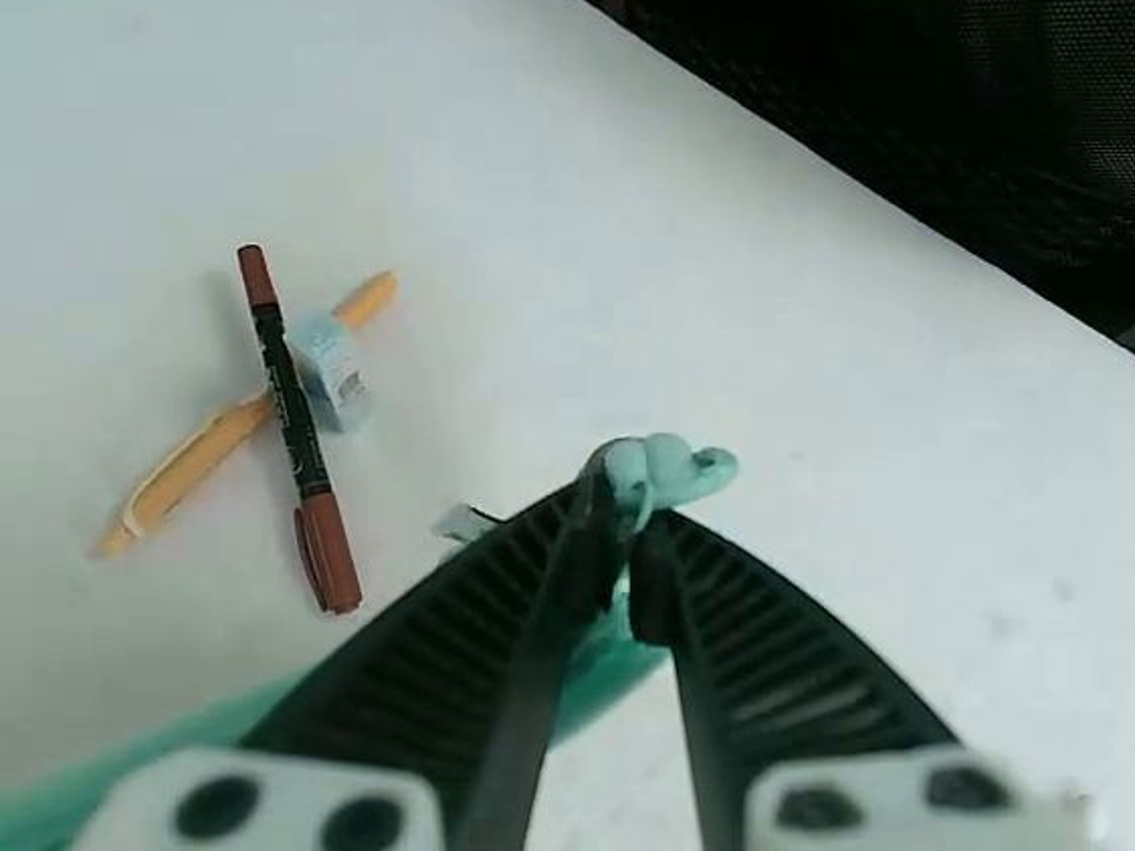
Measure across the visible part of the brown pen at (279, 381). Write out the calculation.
True size: about 12.8 cm
Opposite edges: (244, 247), (341, 611)
Apparent size = sqrt((341 - 244)^2 + (611 - 247)^2) = 377 px
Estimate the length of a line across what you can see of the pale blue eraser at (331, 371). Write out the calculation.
True size: about 2.0 cm
Opposite edges: (302, 381), (359, 362)
Apparent size = sqrt((359 - 302)^2 + (381 - 362)^2) = 60 px
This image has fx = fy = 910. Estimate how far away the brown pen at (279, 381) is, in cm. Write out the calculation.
Depth = focal length * true size / apparent size = 910 * 12.8 / 377 = 30.9 cm
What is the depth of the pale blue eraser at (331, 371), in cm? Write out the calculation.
Depth = focal length * true size / apparent size = 910 * 2.0 / 60 = 30.3 cm
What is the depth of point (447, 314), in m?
0.34
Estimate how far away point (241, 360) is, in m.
0.32
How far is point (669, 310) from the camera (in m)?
0.36
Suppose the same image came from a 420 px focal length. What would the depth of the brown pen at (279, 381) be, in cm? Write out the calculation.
Depth = focal length * true size / apparent size = 420 * 12.8 / 377 = 14.3 cm
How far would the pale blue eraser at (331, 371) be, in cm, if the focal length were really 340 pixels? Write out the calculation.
Depth = focal length * true size / apparent size = 340 * 2.0 / 60 = 11.3 cm
